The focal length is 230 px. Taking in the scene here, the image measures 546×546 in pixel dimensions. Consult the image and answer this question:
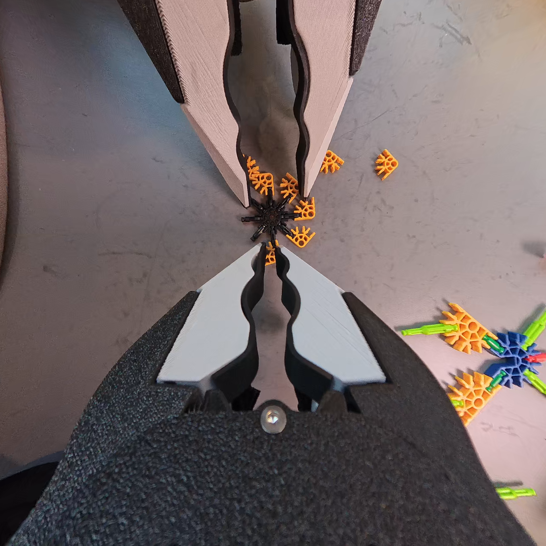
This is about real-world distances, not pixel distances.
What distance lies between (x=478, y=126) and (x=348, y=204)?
106 millimetres

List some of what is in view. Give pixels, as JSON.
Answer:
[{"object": "yellow connector", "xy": [270, 254]}]

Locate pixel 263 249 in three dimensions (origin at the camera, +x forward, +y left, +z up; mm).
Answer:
(129, 6, 13)

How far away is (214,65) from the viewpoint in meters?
0.093

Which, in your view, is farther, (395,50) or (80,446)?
(395,50)

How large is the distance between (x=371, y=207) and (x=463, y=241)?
70mm

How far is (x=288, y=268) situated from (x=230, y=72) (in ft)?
0.482

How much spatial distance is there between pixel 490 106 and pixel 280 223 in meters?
0.168

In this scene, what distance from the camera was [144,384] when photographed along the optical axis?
0.205 ft

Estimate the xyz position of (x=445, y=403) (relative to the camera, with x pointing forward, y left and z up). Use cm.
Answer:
(5.9, -4.4, -3.4)

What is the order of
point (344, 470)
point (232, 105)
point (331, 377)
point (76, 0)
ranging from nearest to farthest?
point (344, 470), point (331, 377), point (232, 105), point (76, 0)

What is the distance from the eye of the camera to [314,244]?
160mm

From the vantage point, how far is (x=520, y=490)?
0.161 meters

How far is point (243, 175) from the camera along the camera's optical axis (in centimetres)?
12.9

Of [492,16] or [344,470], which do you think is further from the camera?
[492,16]

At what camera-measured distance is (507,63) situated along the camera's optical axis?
16.0 centimetres

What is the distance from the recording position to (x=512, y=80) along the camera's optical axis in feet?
0.525

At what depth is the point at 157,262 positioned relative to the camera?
159 millimetres
